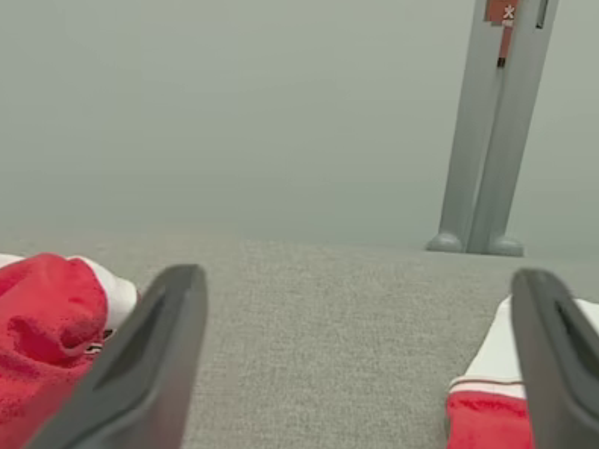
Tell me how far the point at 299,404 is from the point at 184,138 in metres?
0.492

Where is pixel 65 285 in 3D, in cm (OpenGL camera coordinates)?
(-8.6, -2.3, -27.8)

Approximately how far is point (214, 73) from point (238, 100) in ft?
0.117

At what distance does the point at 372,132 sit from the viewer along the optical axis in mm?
766

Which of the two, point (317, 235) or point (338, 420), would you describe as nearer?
point (338, 420)

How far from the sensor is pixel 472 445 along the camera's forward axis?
10.59 inches

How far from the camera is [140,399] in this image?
8.1 centimetres

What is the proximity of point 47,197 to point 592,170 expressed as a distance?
58.1 cm

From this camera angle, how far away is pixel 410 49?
730 millimetres

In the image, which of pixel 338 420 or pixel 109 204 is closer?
pixel 338 420

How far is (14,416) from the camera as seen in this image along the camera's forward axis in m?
0.253

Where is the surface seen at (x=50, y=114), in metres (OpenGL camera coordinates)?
(-0.248, 0.110, -0.758)

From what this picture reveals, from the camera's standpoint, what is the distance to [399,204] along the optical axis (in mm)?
800

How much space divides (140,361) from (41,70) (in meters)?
0.713

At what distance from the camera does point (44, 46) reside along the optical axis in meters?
0.730

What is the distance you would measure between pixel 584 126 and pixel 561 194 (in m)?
0.078

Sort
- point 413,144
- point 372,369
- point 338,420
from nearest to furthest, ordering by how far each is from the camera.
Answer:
point 338,420 → point 372,369 → point 413,144

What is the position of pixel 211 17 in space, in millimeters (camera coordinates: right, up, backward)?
(-82, 197, -718)

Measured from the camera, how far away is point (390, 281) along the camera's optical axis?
0.437 meters

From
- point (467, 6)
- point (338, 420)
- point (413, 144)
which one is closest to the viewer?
point (338, 420)

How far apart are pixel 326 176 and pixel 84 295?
52.5 cm

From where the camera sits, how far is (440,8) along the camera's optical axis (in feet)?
2.341

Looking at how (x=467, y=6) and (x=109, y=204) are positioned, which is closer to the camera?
(x=467, y=6)
